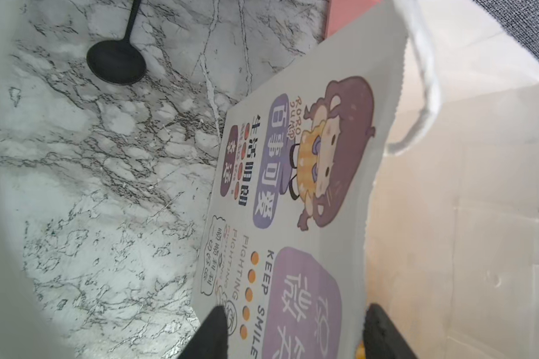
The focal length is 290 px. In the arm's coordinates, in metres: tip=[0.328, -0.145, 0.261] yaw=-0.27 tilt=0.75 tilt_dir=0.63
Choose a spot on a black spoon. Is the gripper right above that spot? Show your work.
Black spoon: at (116, 62)
Where the gripper would land: (171, 228)
Error right in the image ≈ -0.058 m
Error up in the image ≈ 0.155 m
Image right, in the arm's axes = (cos(yaw), sin(yaw)) = (cos(-0.27), sin(-0.27)) = (0.964, -0.267)
Image up, in the arm's axes = (-sin(yaw), cos(yaw)) = (0.267, 0.964)
Move = error right × image right + error up × image up = -0.058 × (0.964, -0.267) + 0.155 × (0.267, 0.964) = (-0.015, 0.165) m
Goal = tip + move = (0.328, -0.145) + (-0.015, 0.165) = (0.313, 0.020) m
Length of the move = √((-0.015)² + 0.165²) = 0.166 m
Lined up (within 0.02 m)? 0.166 ≥ 0.02, so no
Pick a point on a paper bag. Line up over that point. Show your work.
Paper bag: at (312, 199)
Where the gripper would land: (171, 228)
Error right in the image ≈ 0.025 m
Error up in the image ≈ 0.036 m
Image right, in the arm's axes = (cos(yaw), sin(yaw)) = (cos(-0.27), sin(-0.27)) = (0.964, -0.267)
Image up, in the arm's axes = (-sin(yaw), cos(yaw)) = (0.267, 0.964)
Move = error right × image right + error up × image up = 0.025 × (0.964, -0.267) + 0.036 × (0.267, 0.964) = (0.034, 0.028) m
Goal = tip + move = (0.328, -0.145) + (0.034, 0.028) = (0.362, -0.117) m
Length of the move = √(0.034² + 0.028²) = 0.044 m
Lined up before the move (within 0.02 m)? 0.044 ≥ 0.02, so no
